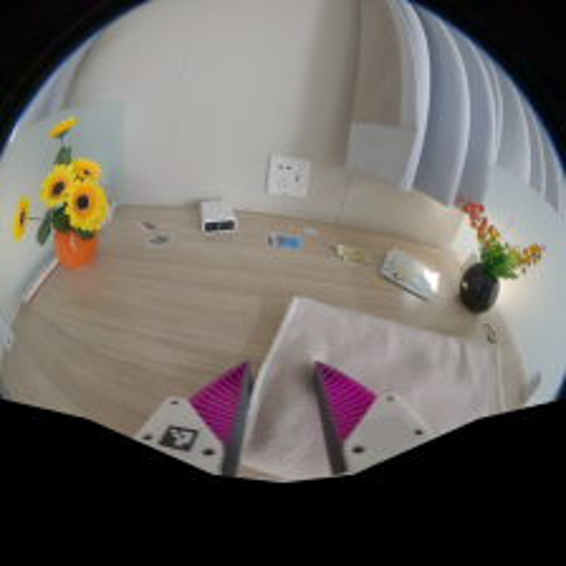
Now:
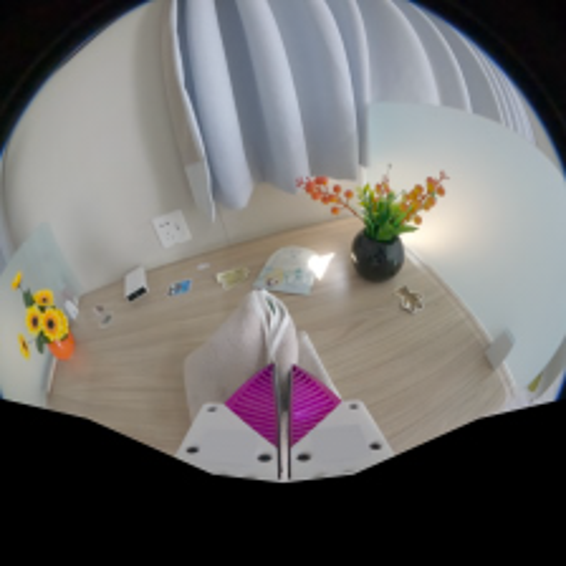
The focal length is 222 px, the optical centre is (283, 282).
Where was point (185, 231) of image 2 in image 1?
[303, 186]
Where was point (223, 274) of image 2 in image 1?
[342, 248]
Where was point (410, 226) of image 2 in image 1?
[515, 273]
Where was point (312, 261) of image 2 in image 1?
[426, 273]
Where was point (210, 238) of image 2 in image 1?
[323, 208]
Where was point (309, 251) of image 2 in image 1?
[420, 263]
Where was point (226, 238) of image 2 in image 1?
[338, 215]
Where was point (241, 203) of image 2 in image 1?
[406, 188]
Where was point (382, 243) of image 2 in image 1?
[491, 280]
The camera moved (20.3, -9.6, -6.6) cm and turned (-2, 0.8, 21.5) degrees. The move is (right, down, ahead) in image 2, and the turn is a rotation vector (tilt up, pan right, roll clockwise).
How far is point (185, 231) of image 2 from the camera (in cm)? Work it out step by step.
Same point in image 1: (303, 186)
Lens distortion: too large to triangulate
Estimated depth ≈ 51.6 cm
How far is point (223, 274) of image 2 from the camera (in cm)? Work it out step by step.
Same point in image 1: (342, 248)
Lens distortion: small
Without the rotation = (342, 248) rotated by (2, -0.8, -21.5) degrees = (321, 221)
Shift in x = 321 - 223 = 98 px
Pixels from centre = 321 - 283 = 38 px
Depth = (focal length · move right - pixels from centre · move ahead) / shift = (222 · 20.3 - 38 · (-6.6)) / 98 = (4506.6 - (-250.8)) / 98 = 4757.4 / 98 = 48.5 cm
